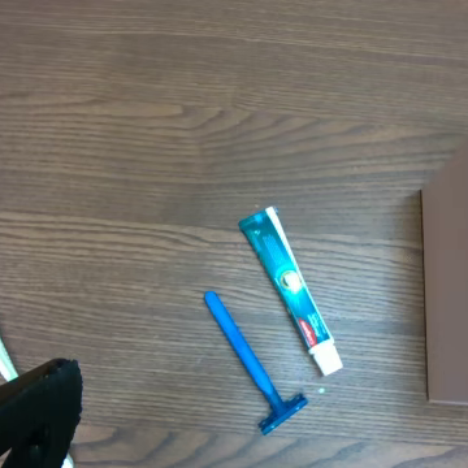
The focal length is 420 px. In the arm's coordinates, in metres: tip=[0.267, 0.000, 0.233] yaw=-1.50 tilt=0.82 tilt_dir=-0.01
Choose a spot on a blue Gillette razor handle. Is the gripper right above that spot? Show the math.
Blue Gillette razor handle: at (285, 408)
Spot straight below the gripper: (251, 391)
Gap right in the image: about 0.024 m
Gap up in the image: about -0.012 m
Image right, in the arm's axes = (cos(yaw), sin(yaw)) = (cos(-1.50), sin(-1.50)) = (0.071, -0.997)
Image up, in the arm's axes = (-sin(yaw), cos(yaw)) = (0.997, 0.071)
Move = gap right * image right + gap up * image up = 0.024 * (0.071, -0.997) + (-0.012) * (0.997, 0.071) = (-0.010, -0.025) m
Goal = tip + move = (0.267, 0.000) + (-0.010, -0.025) = (0.257, -0.025) m
Length of the move = sqrt((-0.010)^2 + (-0.025)^2) = 0.027 m
Lined up (within 0.02 m)? 0.027 >= 0.02, so no
